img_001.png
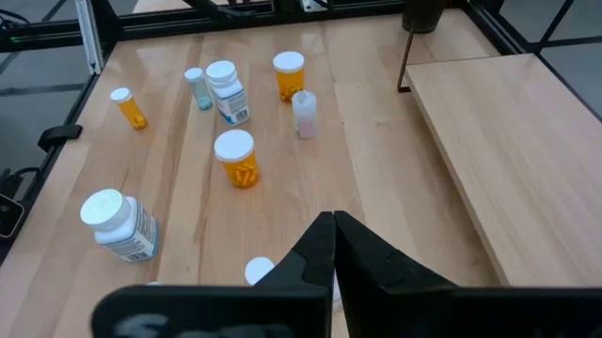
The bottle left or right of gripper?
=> left
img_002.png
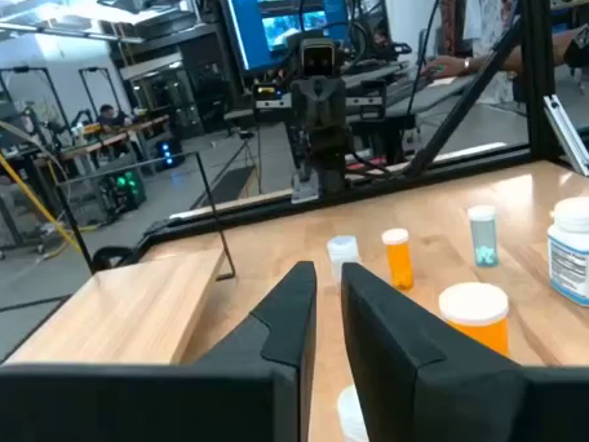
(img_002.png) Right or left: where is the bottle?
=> right
